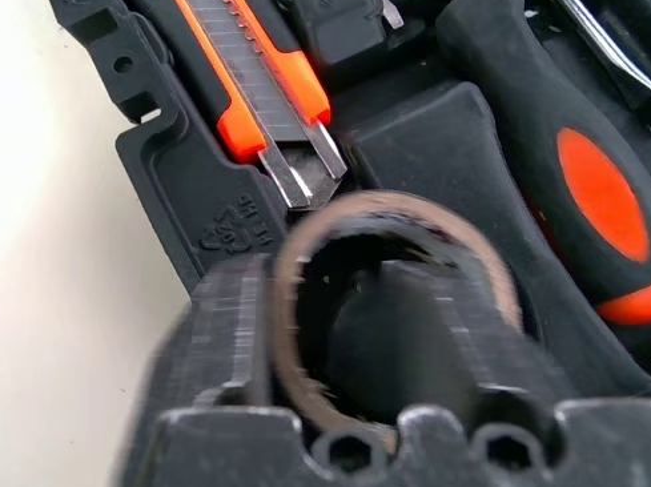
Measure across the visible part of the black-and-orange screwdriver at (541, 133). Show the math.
Real size ~ 2.2 cm
Endpoints: (507, 154), (591, 103)
Apparent size = sqrt((591 - 507)**2 + (154 - 103)**2) = 98 px
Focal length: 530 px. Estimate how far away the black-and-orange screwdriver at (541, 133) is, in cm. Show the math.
Distance from the camera = focal length * real size / apparent size = 530 * 2.2 / 98 = 11.9 cm
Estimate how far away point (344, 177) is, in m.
0.13
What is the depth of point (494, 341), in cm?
6.5
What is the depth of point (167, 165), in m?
0.12
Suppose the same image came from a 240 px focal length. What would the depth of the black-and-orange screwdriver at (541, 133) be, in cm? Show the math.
Distance from the camera = focal length * real size / apparent size = 240 * 2.2 / 98 = 5.4 cm
